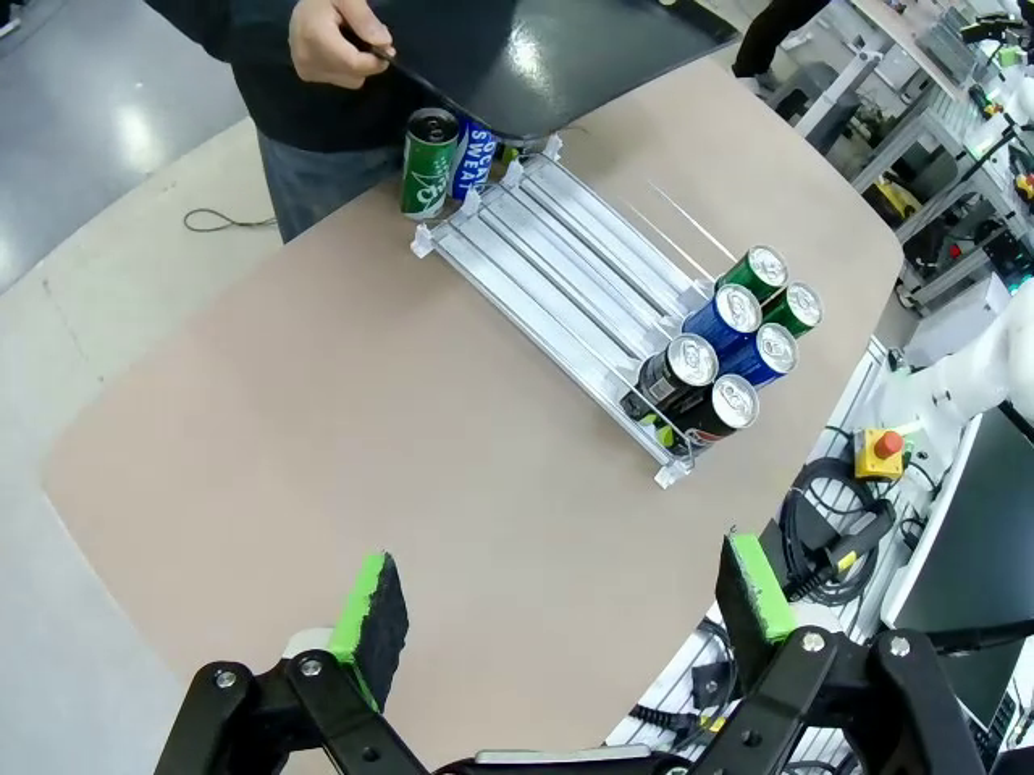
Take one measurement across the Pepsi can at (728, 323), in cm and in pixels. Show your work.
Actual span ~ 5.1 cm
Opposite edges: (707, 302), (745, 340)
Span in pixels = sqrt((745 - 707)**2 + (340 - 302)**2) = 54 px
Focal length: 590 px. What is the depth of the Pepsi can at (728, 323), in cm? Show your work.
Depth = focal length * actual span / span in pixels = 590 * 5.1 / 54 = 55.7 cm
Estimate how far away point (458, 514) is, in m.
0.543
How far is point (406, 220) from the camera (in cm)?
63.1
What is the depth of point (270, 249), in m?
1.532
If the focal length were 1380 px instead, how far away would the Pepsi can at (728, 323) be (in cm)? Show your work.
Depth = focal length * actual span / span in pixels = 1380 * 5.1 / 54 = 130.3 cm
